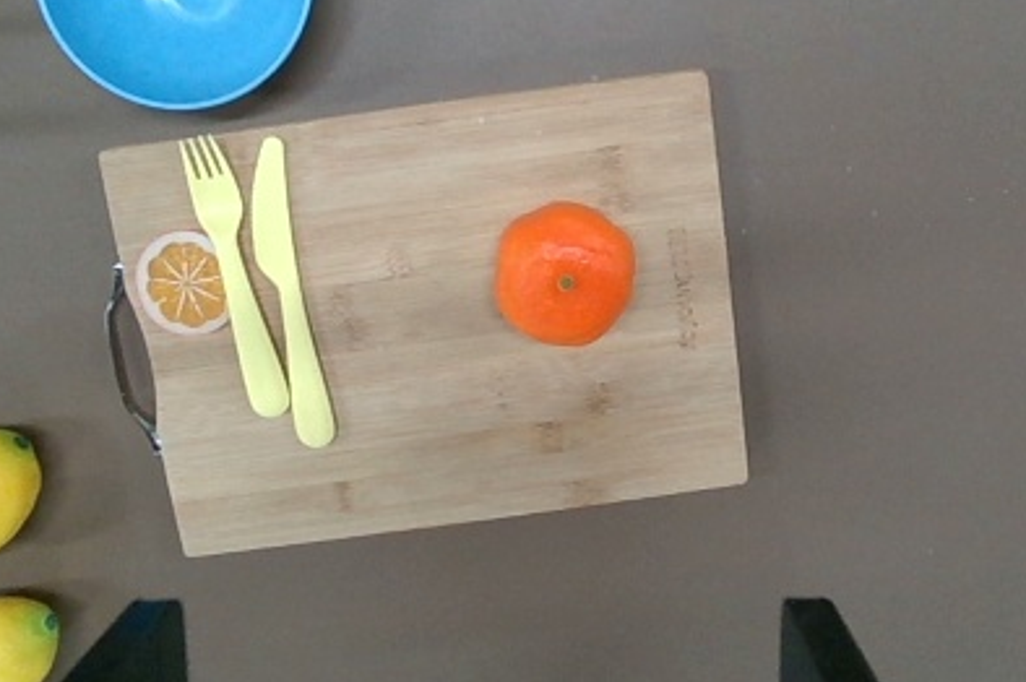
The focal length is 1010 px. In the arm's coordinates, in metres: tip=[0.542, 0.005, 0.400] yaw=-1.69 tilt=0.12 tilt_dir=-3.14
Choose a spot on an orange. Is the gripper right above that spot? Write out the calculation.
Orange: at (561, 256)
Spot straight below the gripper: (519, 217)
Error right in the image: about 0.021 m
Error up in the image: about -0.015 m
Image right, in the arm's axes = (cos(yaw), sin(yaw)) = (cos(-1.69), sin(-1.69)) = (-0.119, -0.993)
Image up, in the arm's axes = (-sin(yaw), cos(yaw)) = (0.993, -0.119)
Move = error right * image right + error up * image up = 0.021 * (-0.119, -0.993) + (-0.015) * (0.993, -0.119) = (-0.017, -0.019) m
Goal = tip + move = (0.542, 0.005) + (-0.017, -0.019) = (0.525, -0.014) m
Distance to move = sqrt((-0.017)^2 + (-0.019)^2) = 0.025 m
Lined up (within 0.02 m)? 0.025 >= 0.02, so no
